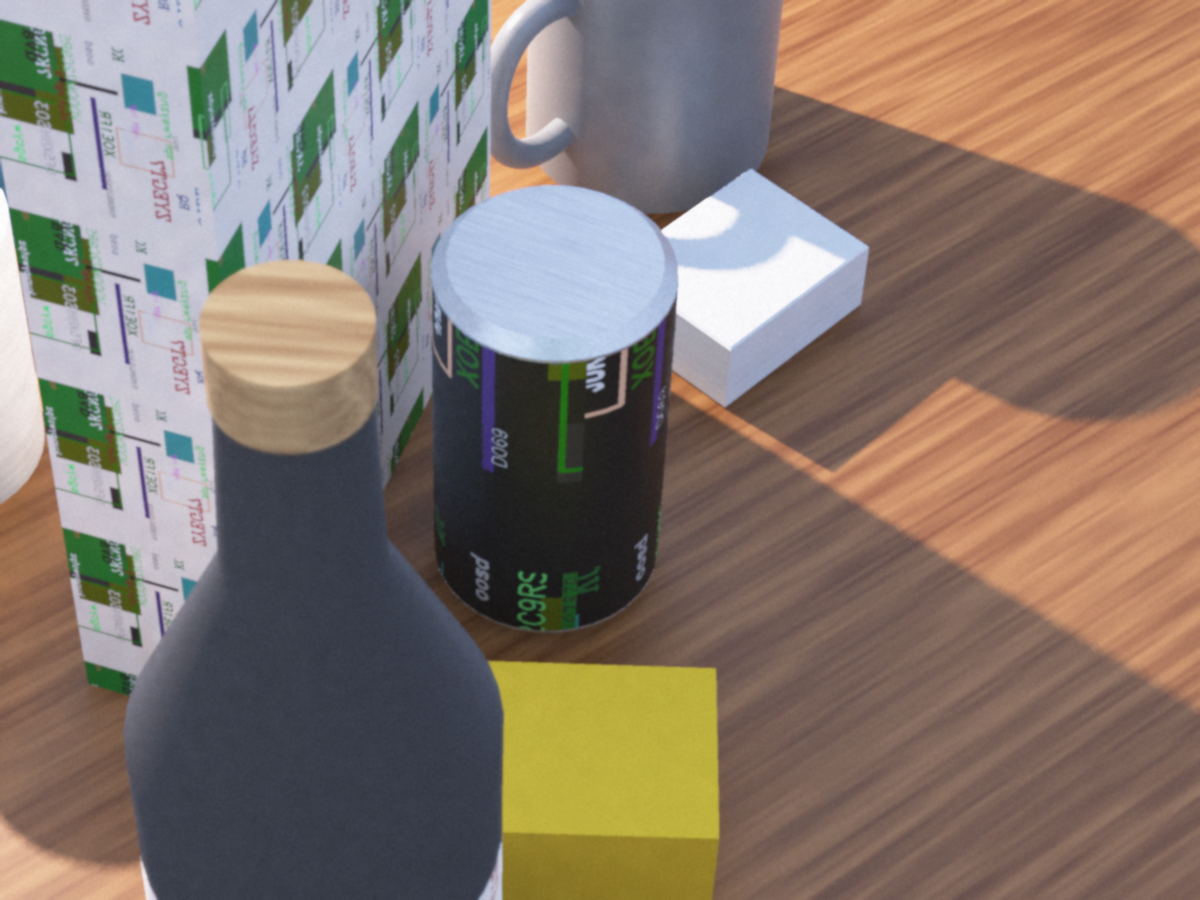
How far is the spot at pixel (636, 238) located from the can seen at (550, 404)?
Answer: About 5.2 centimetres apart.
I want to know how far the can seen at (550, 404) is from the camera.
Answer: Around 73.9 centimetres.
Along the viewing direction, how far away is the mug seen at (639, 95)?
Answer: The mug seen at (639, 95) sits about 89.8 centimetres away.
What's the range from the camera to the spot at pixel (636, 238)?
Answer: That's 75.2 centimetres.
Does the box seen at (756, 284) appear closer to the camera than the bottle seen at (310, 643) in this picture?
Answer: No.
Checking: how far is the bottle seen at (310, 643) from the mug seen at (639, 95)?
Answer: Estimated: 41.4 centimetres.
